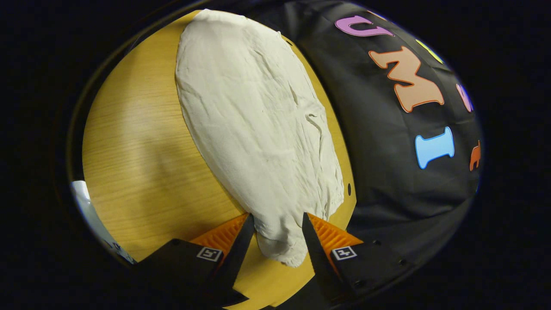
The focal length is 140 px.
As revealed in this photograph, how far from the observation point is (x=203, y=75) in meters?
0.13

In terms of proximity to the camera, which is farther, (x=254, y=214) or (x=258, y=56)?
(x=258, y=56)

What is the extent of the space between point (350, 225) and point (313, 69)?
1.09 m

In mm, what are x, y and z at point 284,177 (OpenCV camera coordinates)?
(11, 32, 199)

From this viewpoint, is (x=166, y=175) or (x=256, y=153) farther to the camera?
(x=256, y=153)

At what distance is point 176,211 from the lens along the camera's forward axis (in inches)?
3.57

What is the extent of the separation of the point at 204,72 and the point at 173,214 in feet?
0.65

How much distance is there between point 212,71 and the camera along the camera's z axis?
14.5 centimetres

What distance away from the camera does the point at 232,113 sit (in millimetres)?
162

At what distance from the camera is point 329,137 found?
0.41 m

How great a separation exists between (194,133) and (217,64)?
14.0 cm

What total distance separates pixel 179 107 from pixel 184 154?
0.06 metres

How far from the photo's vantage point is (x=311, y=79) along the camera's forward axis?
0.52 metres

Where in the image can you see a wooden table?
(142, 163)

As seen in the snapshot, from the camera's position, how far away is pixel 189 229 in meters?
0.09

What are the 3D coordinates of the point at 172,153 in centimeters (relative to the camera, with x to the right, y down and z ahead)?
(-9.7, -0.5, 10.3)

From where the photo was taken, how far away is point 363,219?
0.61 metres

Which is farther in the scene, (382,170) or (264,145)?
(382,170)
